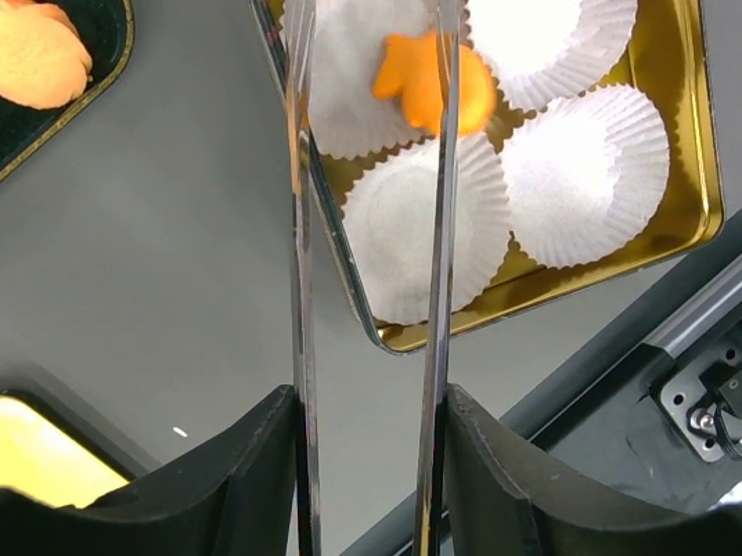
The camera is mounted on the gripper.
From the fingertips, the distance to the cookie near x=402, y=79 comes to 150 millimeters.
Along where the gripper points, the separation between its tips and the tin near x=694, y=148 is 139 millimeters.
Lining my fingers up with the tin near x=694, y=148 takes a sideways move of 147 millimeters right.
